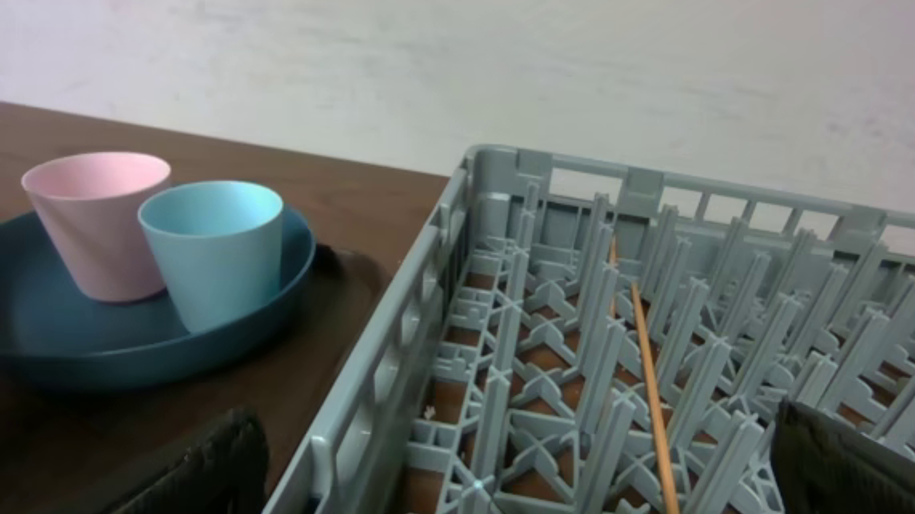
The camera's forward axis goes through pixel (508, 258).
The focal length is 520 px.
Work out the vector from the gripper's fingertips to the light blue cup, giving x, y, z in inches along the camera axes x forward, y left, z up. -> (9.1, 7.9, 2.5)
